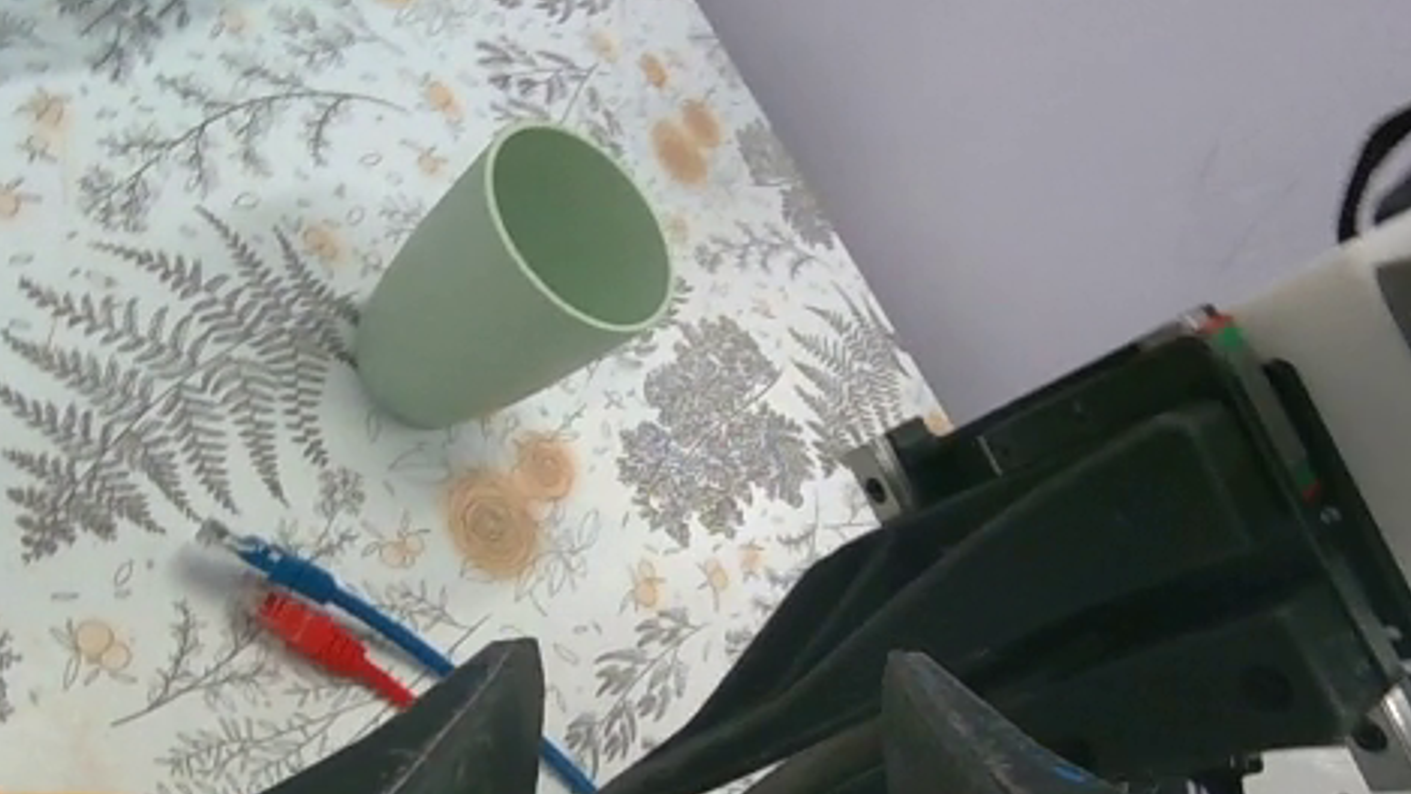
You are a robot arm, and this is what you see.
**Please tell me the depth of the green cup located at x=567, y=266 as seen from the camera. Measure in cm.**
around 42.7 centimeters

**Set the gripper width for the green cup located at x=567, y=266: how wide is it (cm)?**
around 6.7 centimeters

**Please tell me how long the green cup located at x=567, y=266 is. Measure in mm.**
around 117 millimeters

